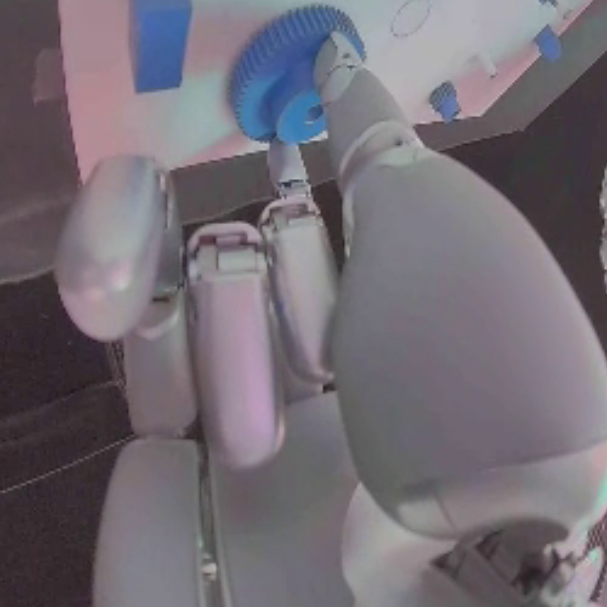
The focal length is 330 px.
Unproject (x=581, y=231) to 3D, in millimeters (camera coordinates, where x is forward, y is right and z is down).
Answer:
(728, 812, -125)

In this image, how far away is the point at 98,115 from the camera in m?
0.10

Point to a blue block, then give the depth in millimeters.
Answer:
(161, 15), 55 millimeters

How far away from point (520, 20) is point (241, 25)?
0.707ft

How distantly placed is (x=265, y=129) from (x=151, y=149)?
5.2cm

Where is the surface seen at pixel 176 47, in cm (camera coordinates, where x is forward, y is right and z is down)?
(6.4, -3.2, -4.5)

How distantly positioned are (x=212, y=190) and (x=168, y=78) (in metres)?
0.13

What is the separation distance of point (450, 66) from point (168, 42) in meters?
0.20

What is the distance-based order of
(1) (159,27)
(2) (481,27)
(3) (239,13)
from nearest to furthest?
(1) (159,27) < (3) (239,13) < (2) (481,27)

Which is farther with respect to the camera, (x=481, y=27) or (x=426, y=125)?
(x=426, y=125)

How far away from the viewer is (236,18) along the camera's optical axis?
9.2cm

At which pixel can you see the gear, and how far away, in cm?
[287, 71], 11.0 cm

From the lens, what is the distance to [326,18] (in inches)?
3.95

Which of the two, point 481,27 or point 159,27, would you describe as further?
point 481,27

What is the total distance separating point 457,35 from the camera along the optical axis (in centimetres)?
15.4

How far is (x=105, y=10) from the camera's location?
69mm

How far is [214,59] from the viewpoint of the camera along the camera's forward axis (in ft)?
0.34

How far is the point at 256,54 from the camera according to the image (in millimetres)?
104

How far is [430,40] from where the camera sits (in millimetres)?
149
